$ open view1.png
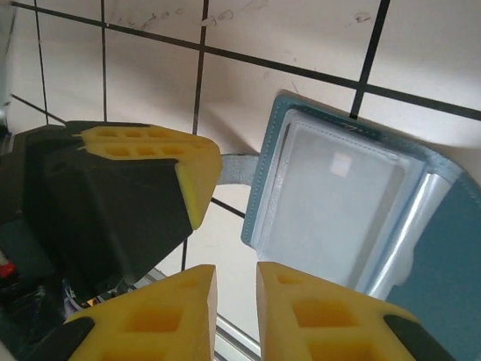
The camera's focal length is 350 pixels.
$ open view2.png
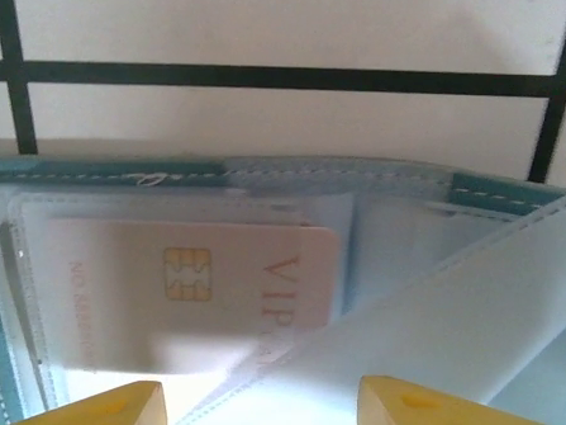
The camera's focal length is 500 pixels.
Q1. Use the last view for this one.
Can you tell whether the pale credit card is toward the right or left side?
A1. Left.

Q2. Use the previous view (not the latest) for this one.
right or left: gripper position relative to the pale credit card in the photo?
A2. Left.

